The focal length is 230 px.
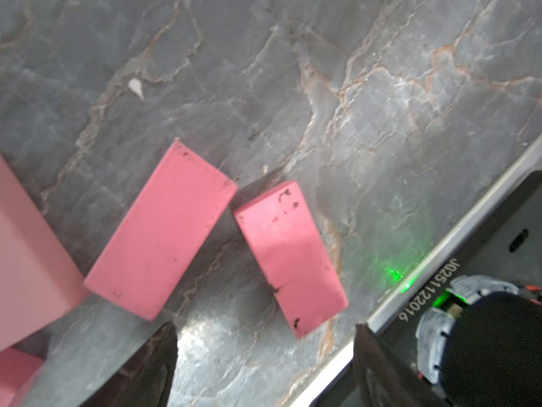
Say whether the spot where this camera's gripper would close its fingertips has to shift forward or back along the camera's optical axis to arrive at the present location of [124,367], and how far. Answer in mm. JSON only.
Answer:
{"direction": "back", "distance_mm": 26}

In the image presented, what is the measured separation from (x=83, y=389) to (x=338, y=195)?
14.2 cm

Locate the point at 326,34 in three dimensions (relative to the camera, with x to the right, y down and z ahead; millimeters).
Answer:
(25, -72, 103)

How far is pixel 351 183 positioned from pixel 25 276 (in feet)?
0.439

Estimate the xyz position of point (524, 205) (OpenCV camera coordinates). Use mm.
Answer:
(147, 1, 133)

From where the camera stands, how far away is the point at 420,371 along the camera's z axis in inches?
4.61

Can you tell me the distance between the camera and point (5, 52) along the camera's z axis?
8.1 centimetres

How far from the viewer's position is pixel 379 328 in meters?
0.130

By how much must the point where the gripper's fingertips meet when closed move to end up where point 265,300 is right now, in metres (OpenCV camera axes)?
(-0.003, -0.006, 0.017)

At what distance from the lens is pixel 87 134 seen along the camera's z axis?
89 millimetres

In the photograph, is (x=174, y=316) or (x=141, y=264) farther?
(x=174, y=316)

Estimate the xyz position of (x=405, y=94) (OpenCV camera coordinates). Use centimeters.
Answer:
(6.7, -5.1, 11.5)

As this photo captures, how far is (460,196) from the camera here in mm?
129

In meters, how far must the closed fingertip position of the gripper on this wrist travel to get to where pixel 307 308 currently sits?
0.019

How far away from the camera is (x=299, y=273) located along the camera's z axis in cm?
9.6

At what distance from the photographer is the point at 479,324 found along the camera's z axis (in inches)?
4.10

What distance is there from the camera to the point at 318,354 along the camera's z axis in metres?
0.120

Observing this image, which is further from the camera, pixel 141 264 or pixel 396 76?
pixel 396 76

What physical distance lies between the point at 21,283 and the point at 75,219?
0.025 metres

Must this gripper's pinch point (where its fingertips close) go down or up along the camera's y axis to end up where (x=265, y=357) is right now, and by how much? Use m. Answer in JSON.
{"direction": "down", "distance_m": 0.022}

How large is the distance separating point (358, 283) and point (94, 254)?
125 mm

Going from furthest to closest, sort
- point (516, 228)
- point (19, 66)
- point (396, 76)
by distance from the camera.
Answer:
point (516, 228), point (396, 76), point (19, 66)

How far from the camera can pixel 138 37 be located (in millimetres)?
89

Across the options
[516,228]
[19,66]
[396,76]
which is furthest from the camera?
[516,228]

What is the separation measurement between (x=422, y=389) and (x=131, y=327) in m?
0.110

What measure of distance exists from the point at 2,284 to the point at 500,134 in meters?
0.236
